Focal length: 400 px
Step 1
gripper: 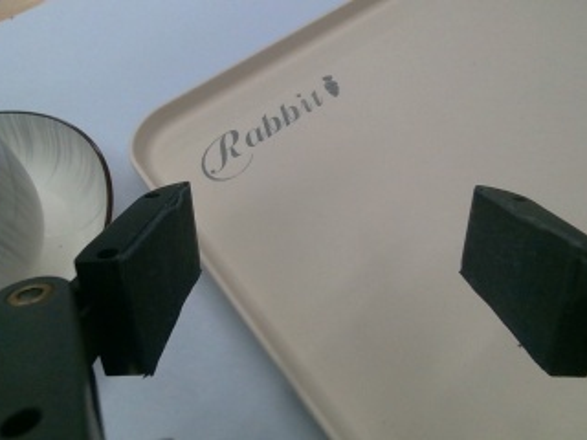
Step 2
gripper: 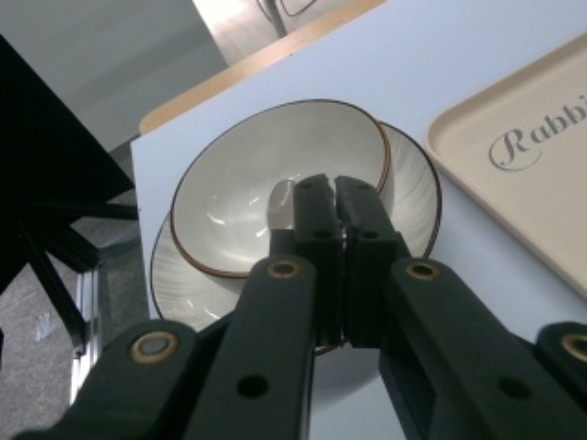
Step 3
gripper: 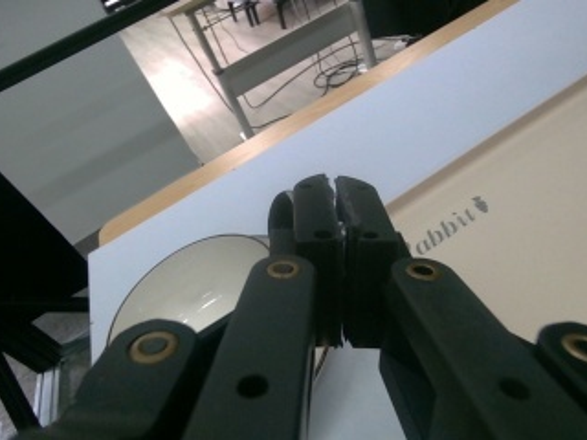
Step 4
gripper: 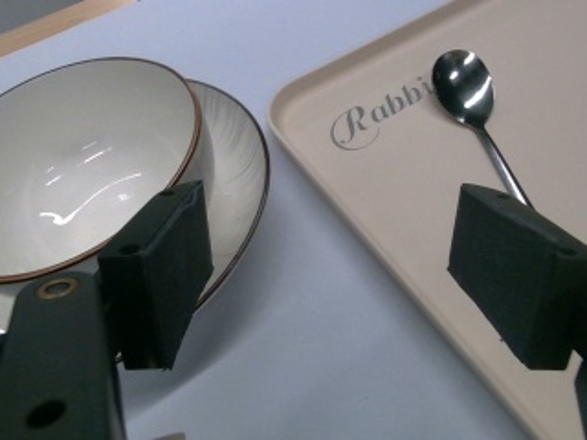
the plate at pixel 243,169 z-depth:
8.5 inches
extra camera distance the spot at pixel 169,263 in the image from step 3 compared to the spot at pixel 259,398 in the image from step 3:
9.2 inches
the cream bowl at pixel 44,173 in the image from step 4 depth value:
7.7 inches
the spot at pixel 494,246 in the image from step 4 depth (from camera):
3.5 inches
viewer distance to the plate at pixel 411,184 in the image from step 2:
9.1 inches
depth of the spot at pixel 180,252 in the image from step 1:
3.8 inches
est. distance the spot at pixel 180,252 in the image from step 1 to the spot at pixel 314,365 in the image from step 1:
3.5 inches
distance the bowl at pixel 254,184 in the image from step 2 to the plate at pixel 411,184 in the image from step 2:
3.7 inches
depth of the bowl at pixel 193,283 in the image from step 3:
11.2 inches
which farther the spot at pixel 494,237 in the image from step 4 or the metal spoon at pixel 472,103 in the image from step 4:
The metal spoon at pixel 472,103 in the image from step 4
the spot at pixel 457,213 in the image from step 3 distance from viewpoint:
12.3 inches
